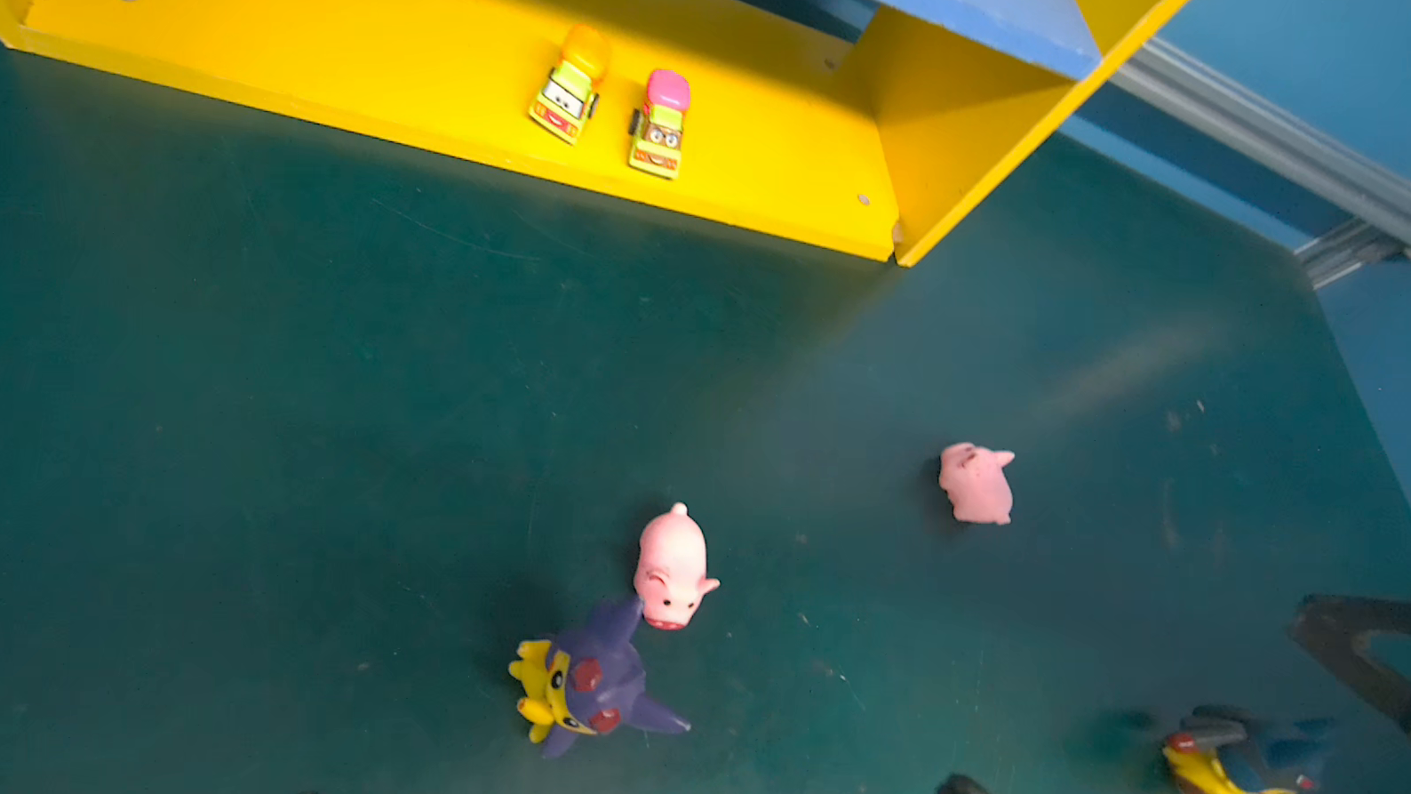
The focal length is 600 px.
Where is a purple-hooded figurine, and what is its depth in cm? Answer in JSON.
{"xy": [582, 670], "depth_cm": 19.5}
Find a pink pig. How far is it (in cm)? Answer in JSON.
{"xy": [671, 581], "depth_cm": 24.8}
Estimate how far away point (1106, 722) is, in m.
0.327
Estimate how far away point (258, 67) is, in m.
0.282
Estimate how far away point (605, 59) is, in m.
0.315
